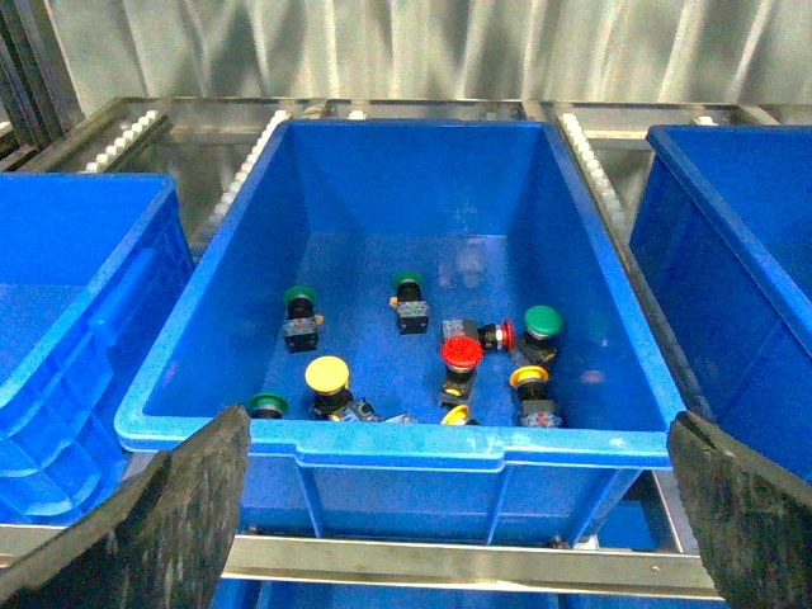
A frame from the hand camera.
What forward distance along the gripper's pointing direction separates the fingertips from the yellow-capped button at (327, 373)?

Approximately 30.5 centimeters.

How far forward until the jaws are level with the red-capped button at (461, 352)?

Approximately 33.9 centimeters.

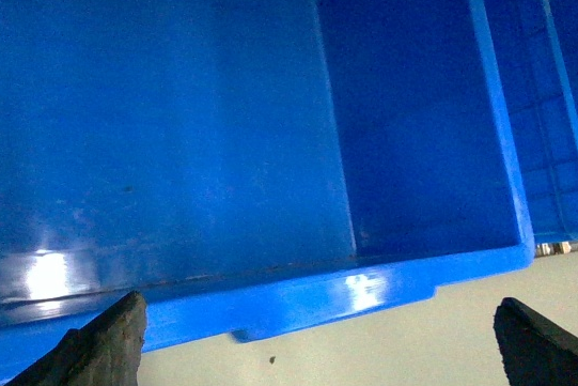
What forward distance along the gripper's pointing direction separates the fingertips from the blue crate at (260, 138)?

Approximately 29.2 centimeters.

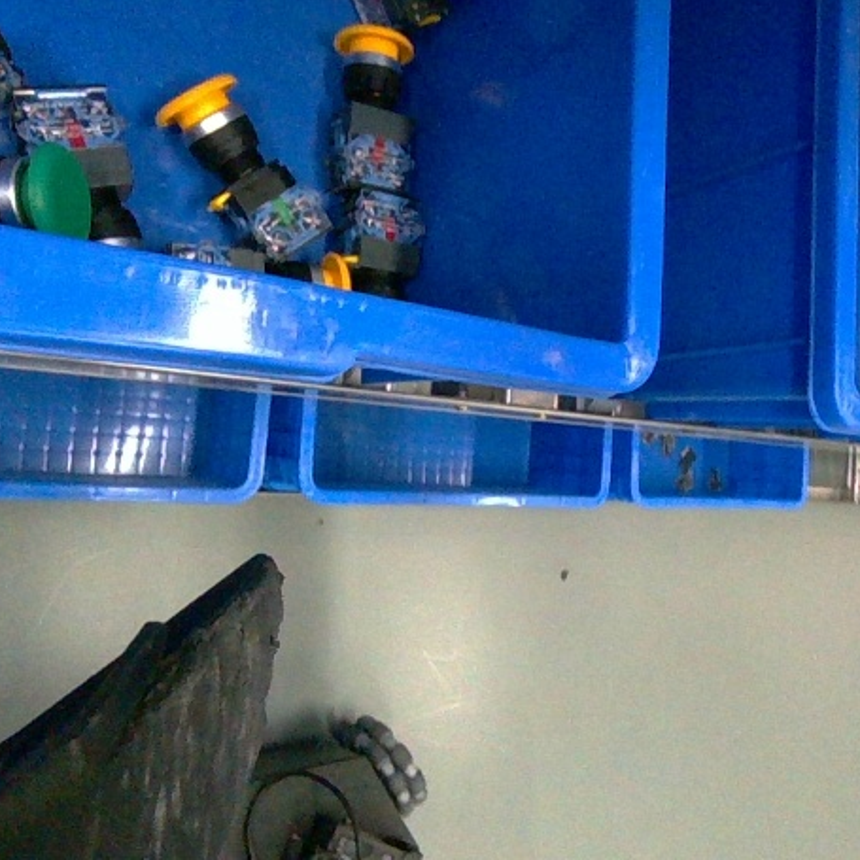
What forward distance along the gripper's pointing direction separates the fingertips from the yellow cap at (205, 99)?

Approximately 27.0 centimeters.

